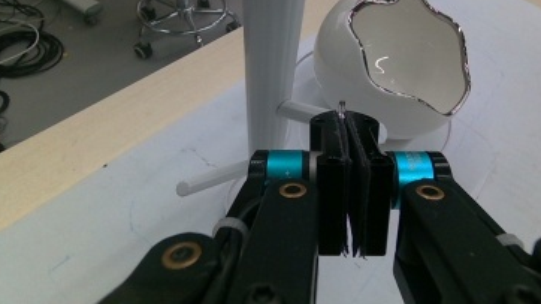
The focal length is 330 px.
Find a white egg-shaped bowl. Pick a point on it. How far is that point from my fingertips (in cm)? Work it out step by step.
Where the fingertips would meet: at (337, 145), depth: about 11.4 cm
White egg-shaped bowl: at (410, 57), depth: about 30.8 cm
Forward = object depth - fingertip depth = 30.8 - 11.4 = 19.4 cm
Right of the fingertips: about 8.6 cm
Down from the fingertips: about -7.1 cm
Distance = sqrt(forward^2 + right^2 + down^2) = sqrt(19.4^2 + 8.6^2 + (-7.1)^2) = 22.4 cm
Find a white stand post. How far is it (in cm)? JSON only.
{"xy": [272, 41], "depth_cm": 11.1}
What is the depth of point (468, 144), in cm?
32.3
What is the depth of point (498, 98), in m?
0.371
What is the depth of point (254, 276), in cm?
5.0
